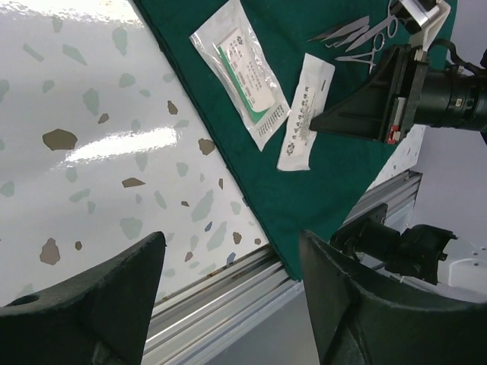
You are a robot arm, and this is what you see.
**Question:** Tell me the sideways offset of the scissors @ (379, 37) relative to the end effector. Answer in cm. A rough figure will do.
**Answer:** 19 centimeters right or so.

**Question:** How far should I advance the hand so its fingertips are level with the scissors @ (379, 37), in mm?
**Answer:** 345 millimeters or so.

